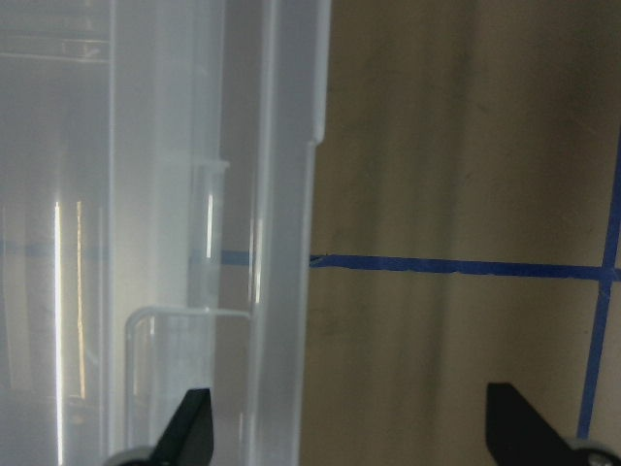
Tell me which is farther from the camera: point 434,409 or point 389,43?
point 434,409

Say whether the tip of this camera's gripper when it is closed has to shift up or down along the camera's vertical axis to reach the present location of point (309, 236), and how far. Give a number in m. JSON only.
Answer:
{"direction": "up", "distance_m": 0.055}

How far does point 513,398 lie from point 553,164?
0.807 feet

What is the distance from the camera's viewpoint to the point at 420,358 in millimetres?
341

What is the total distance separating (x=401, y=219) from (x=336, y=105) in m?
0.093

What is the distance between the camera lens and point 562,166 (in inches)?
12.83

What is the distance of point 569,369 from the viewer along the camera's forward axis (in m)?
0.348

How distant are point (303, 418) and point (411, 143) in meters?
0.220

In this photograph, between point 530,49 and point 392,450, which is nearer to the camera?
point 530,49

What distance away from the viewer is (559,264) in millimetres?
336

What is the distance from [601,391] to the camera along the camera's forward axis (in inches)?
13.87

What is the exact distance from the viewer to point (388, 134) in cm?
31.7

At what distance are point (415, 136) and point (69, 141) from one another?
231mm

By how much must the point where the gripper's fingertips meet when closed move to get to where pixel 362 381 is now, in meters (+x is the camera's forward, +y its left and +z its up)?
(0.182, -0.026, -0.054)

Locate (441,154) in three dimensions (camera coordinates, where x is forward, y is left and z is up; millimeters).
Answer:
(321, -92, 56)

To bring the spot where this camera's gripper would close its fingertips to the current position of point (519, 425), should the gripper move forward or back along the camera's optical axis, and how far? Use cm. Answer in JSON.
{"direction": "back", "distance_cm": 3.9}

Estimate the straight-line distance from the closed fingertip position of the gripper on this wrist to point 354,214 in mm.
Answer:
179

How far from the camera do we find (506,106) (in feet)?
1.042

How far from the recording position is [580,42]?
0.314m

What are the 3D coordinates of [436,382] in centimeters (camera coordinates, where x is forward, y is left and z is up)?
(34.5, -9.4, -11.4)

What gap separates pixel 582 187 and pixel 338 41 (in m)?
0.206

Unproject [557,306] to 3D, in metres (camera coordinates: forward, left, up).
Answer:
(0.341, -0.185, -0.055)

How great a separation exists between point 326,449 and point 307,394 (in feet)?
0.158

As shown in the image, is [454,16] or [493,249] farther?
[493,249]

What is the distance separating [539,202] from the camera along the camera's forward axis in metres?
0.329
